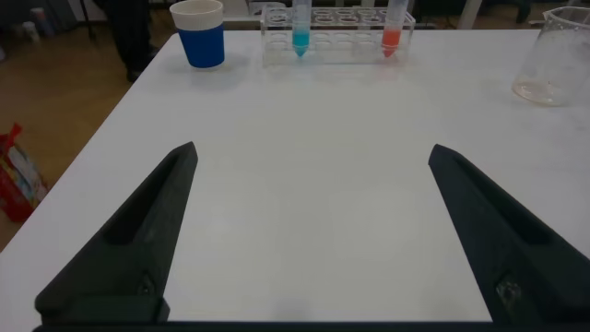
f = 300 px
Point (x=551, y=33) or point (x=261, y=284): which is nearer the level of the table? point (x=261, y=284)
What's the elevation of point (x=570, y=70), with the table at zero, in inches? 2.2
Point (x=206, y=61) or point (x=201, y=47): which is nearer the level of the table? point (x=206, y=61)
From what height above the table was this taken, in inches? 8.8
